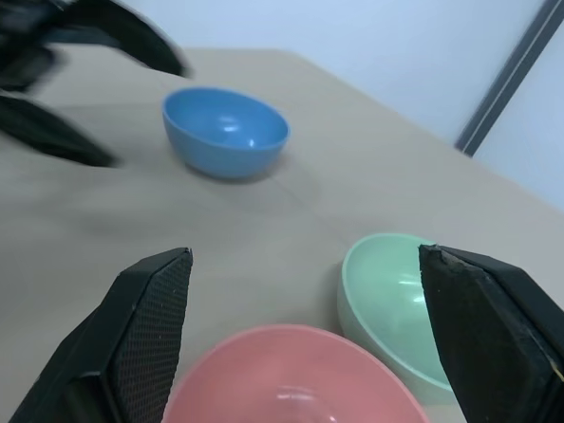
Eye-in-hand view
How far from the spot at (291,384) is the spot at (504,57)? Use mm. approx. 876 mm
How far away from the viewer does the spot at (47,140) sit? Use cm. approx. 17.7 cm
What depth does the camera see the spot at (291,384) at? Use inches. approx. 8.5 in
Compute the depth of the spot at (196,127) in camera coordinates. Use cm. approx. 39.8 cm
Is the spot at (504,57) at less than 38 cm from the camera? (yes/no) no
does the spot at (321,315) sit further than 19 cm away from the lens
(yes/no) yes
